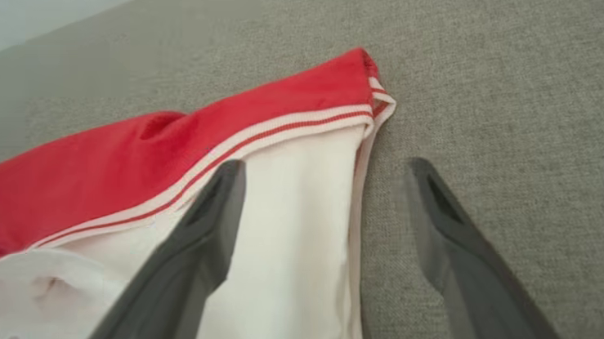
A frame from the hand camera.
- Depth to the spot at pixel <53, 46>, please. Use cm. No need to be exact.
- The depth is 40 cm.
- Less than 30 cm from the camera: is that where the spot at pixel <501, 25> is? (Y/N)
- Y.
- Depth check: which is nearer the camera, the spot at pixel <545, 214> or the spot at pixel <445, 156>?
- I'd say the spot at pixel <545, 214>.
- How long would a straight line from the spot at pixel <53, 46> to the spot at pixel <265, 286> be in cm? No need to be exact.
- Just about 38 cm.
